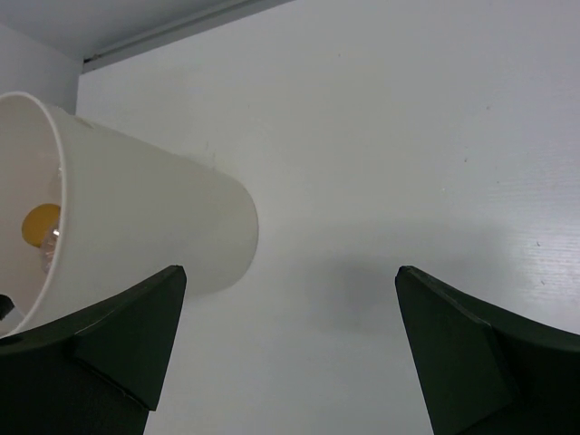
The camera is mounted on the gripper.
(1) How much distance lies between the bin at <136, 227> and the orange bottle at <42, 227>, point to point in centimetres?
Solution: 9.7
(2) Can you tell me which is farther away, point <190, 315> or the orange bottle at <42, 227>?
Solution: point <190, 315>
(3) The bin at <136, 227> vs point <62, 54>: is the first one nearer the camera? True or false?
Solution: True.
